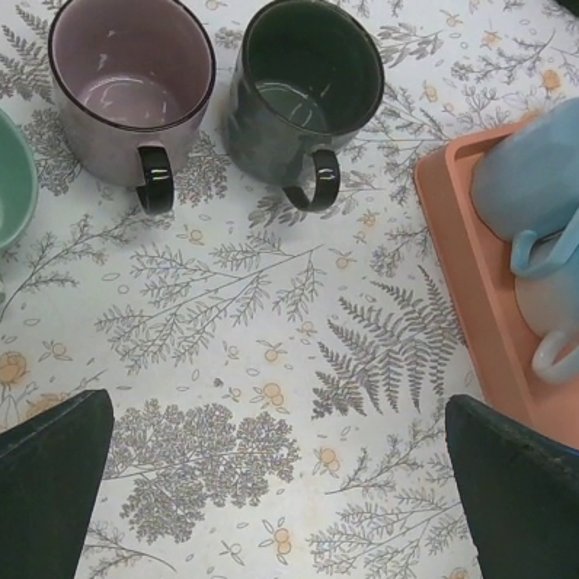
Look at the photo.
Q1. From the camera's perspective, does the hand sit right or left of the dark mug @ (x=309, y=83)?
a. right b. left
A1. b. left

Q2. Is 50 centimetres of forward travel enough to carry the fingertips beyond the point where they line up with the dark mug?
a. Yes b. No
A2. a. Yes

